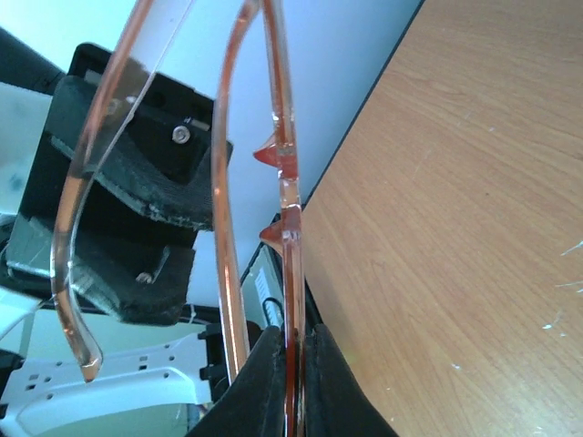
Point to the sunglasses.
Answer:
[287,181]

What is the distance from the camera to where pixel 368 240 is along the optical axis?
1.439ft

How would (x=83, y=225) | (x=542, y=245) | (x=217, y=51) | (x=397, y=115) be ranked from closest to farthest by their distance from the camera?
(x=83, y=225), (x=542, y=245), (x=397, y=115), (x=217, y=51)

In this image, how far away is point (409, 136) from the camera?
1.373ft

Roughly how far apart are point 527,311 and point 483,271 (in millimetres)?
47

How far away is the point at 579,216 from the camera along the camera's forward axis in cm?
24.8

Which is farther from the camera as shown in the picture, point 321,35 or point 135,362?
point 321,35

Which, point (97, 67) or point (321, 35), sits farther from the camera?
point (321, 35)

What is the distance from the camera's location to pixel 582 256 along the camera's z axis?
24.2 centimetres

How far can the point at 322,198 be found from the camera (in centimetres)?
55.4

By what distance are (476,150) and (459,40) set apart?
14.0 centimetres

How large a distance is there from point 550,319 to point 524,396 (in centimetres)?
5.9

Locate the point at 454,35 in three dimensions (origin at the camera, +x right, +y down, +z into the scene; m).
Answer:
(0.182, -0.203, 0.393)

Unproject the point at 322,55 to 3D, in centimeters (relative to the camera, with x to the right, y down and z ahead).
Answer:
(4.6, -24.3, 53.4)

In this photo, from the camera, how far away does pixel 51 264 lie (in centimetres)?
11.1

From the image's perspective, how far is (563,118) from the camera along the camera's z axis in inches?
10.74

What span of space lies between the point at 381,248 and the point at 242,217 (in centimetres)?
33.0

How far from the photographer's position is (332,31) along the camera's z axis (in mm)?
517
